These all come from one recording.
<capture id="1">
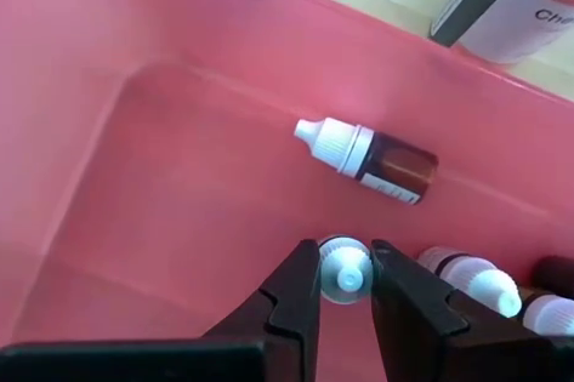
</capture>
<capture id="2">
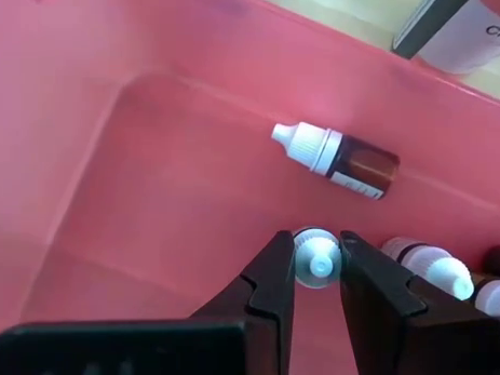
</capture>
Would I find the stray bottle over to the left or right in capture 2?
Right
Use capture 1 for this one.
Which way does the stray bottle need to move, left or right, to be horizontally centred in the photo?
Left
